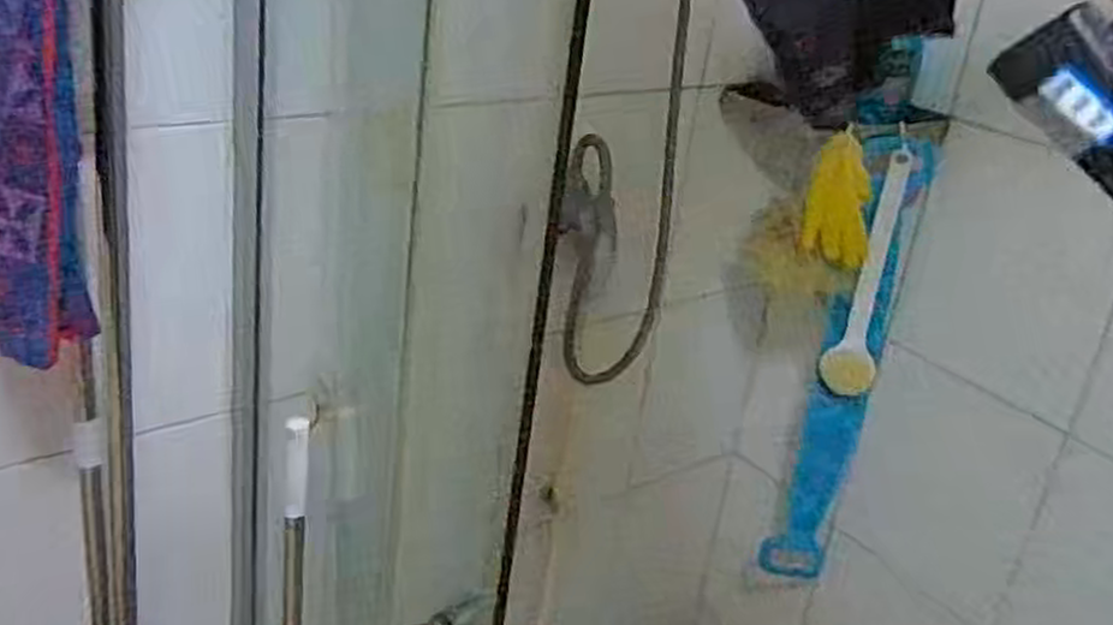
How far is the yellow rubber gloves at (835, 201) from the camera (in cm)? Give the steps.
Edge pixels: (845, 130), (831, 269)
Physical size ~ 17.6 cm
Apparent size = sqrt((845 - 831)**2 + (269 - 130)**2) = 140 px
Focal length ~ 910 px
Depth = focal length * physical size / apparent size = 910 * 17.6 / 140 = 114.4 cm
